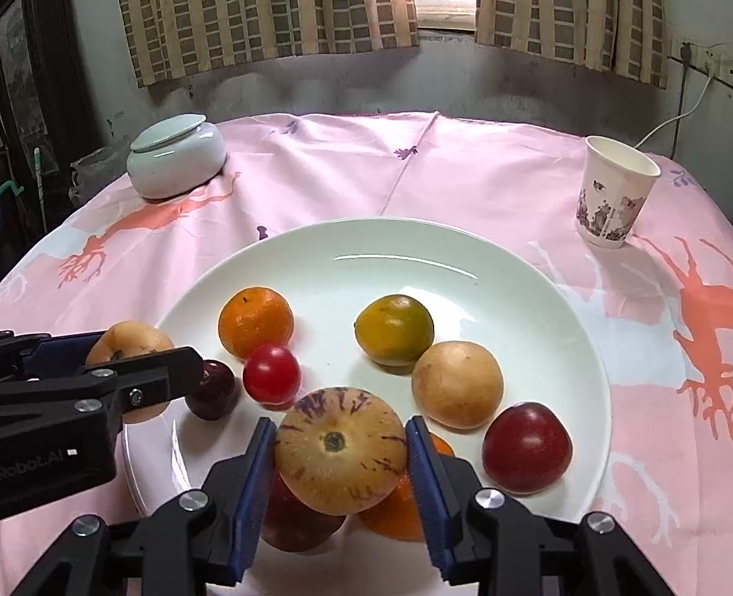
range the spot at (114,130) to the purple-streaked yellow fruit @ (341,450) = 1.71 m
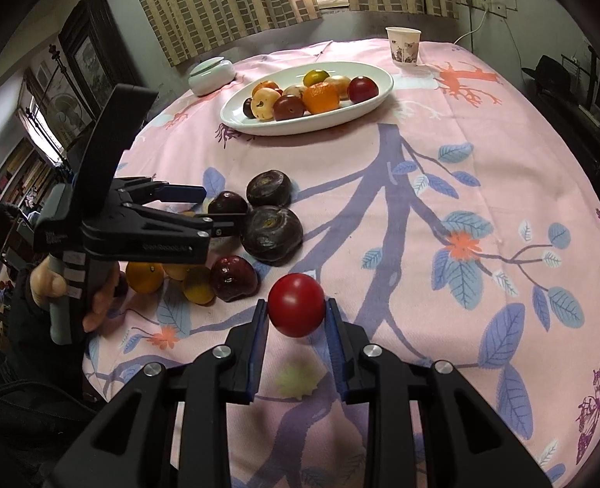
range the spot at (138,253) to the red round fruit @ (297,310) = 0.09 m
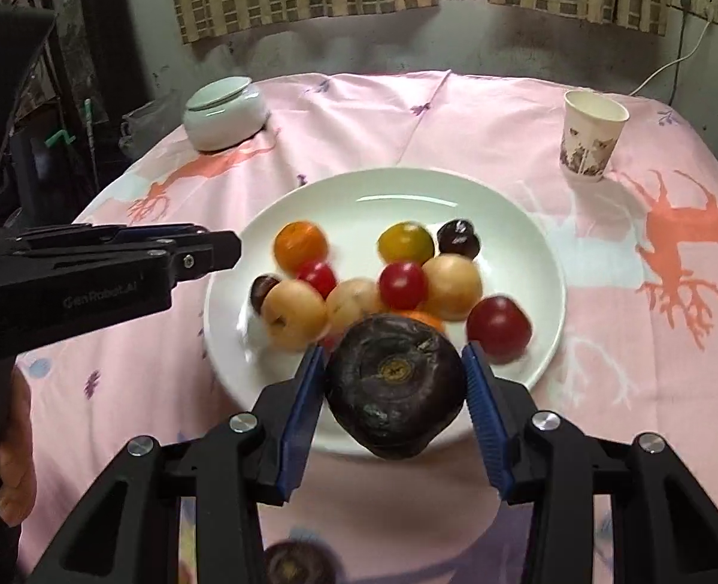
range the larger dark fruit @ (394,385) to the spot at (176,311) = 0.26 m
